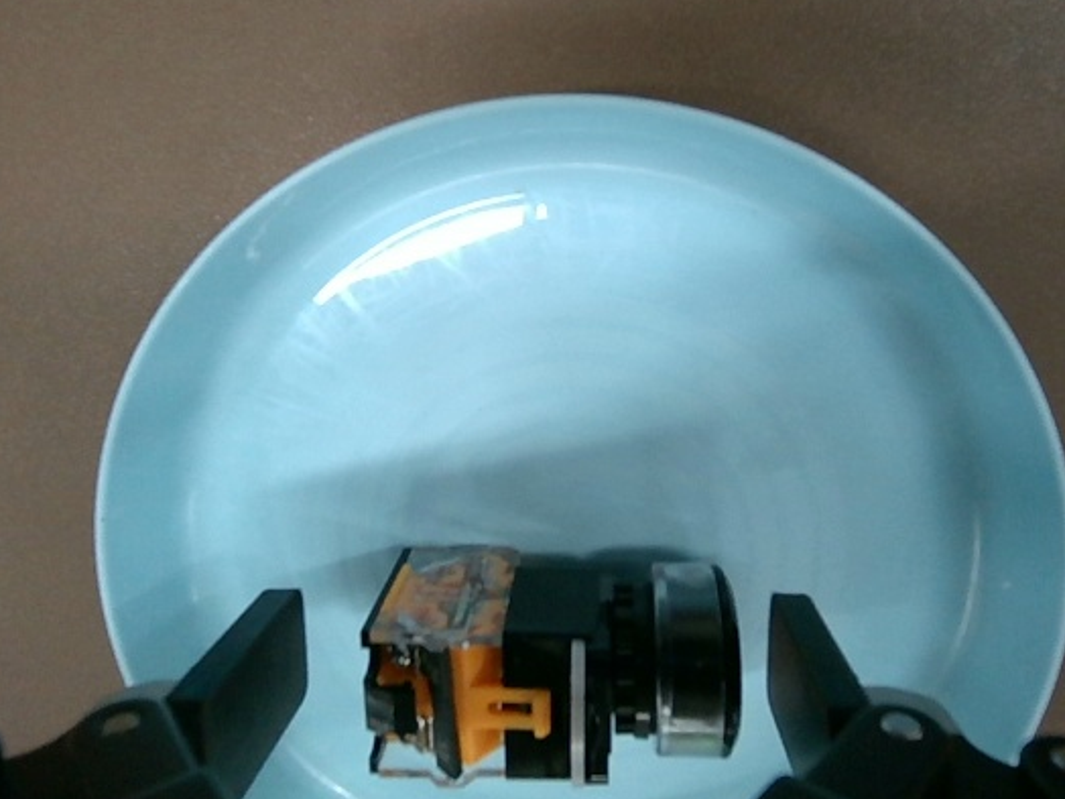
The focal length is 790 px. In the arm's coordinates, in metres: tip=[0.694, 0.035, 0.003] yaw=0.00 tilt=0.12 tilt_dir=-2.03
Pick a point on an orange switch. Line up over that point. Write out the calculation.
Orange switch: at (539, 665)
Where the gripper would land: (536, 636)
Gap right in the picture ≈ 0.004 m
Gap up in the picture ≈ 0.011 m, ignoring height (the point only appears below the landing spot because of the viewpoint)
Picture right, in the arm's axes = (cos(yaw), sin(yaw)) = (cos(0.00), sin(0.00)) = (1.000, 0.000)
Picture up, in the arm's axes = (-sin(yaw), cos(yaw)) = (0.000, 1.000)
Move = gap right × picture right + gap up × picture up = 0.004 × (1.000, 0.000) + 0.011 × (0.000, 1.000) = (0.004, 0.011) m
New position = tip + move = (0.694, 0.035) + (0.004, 0.011) = (0.698, 0.046) m
Distance to move = √(0.004² + 0.011²) = 0.012 m
Lined up already (within 0.02 m)? 0.012 < 0.02, so yes
